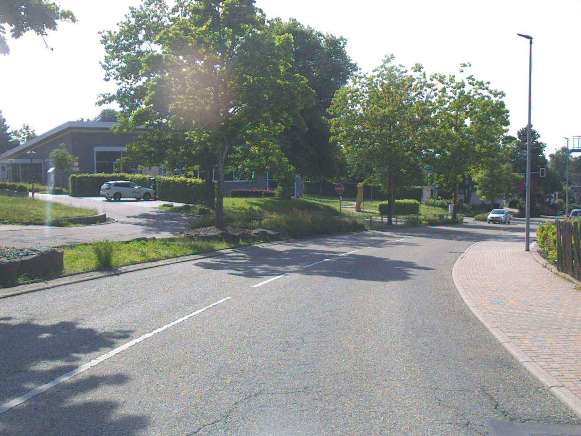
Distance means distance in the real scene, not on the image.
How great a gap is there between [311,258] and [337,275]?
4.90 metres

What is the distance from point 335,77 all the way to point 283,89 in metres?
35.4

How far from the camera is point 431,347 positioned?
24.5ft

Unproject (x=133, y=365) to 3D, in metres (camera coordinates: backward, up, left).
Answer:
(-6.40, -1.38, 1.54)

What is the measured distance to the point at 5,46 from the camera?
46.8 ft

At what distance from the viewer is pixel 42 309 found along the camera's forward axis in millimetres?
10032

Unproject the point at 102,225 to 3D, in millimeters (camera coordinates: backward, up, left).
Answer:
(-33868, -350, 9788)

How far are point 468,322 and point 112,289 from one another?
679 cm

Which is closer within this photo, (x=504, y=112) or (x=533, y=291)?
(x=533, y=291)

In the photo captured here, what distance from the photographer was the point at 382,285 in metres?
13.7

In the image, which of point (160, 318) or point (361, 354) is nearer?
point (361, 354)

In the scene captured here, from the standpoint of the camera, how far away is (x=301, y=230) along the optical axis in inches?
1196

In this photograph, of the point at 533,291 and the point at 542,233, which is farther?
the point at 542,233

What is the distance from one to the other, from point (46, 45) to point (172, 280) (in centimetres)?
553

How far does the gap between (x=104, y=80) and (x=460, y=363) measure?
41761 mm

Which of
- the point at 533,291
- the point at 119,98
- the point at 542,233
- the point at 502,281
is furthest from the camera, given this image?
the point at 119,98

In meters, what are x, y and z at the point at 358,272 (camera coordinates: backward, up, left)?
(-16.45, -1.31, -1.72)

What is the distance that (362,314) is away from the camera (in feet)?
32.0

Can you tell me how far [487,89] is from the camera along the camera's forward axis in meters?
60.8

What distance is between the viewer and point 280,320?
926cm

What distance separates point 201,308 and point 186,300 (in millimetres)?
959

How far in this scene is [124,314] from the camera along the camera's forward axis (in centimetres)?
945

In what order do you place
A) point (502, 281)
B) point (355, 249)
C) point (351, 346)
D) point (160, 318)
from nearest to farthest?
point (351, 346) < point (160, 318) < point (502, 281) < point (355, 249)
